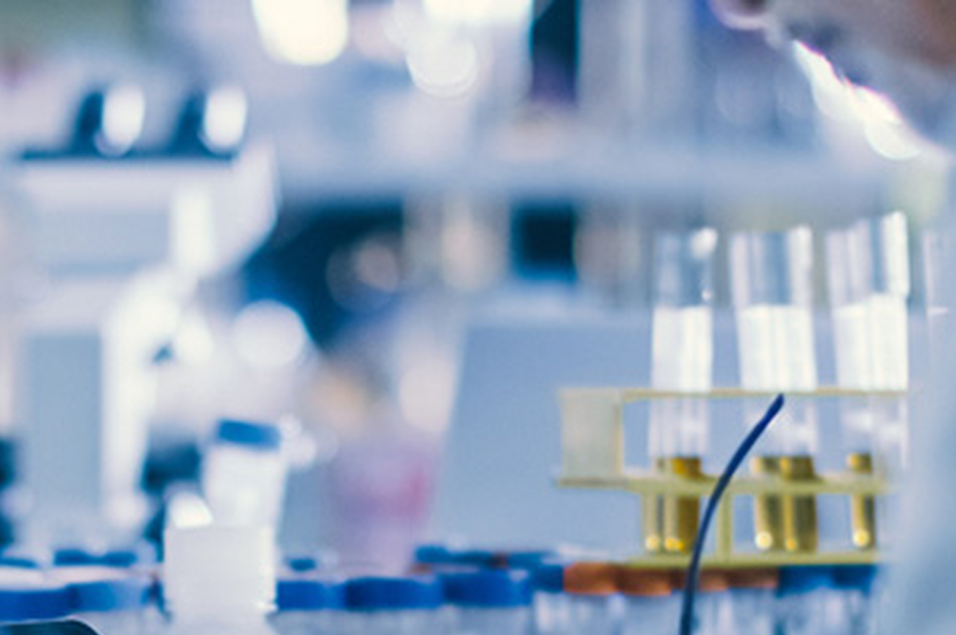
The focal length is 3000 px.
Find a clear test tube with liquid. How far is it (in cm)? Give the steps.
Pixel: (871, 348)
Opposite edges: (871, 219), (871, 547)
Size in pixels = 547 - 219 = 328 px
True size ≈ 14.6 cm
Distance = focal length · true size / size in pixels = 3000 · 14.6 / 328 = 133.5 cm
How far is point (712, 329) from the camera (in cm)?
135.5
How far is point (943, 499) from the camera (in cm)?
78.5
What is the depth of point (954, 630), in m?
0.778
